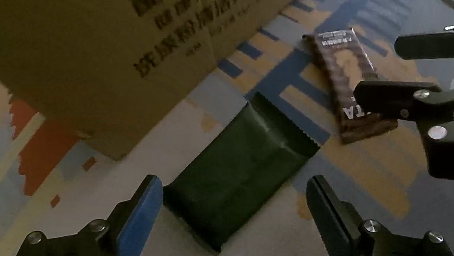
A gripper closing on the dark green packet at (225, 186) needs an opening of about 5 cm.
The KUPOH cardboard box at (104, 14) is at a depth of 8 cm.
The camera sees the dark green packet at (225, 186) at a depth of 13 cm.
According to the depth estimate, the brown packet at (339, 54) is 16 cm from the camera.
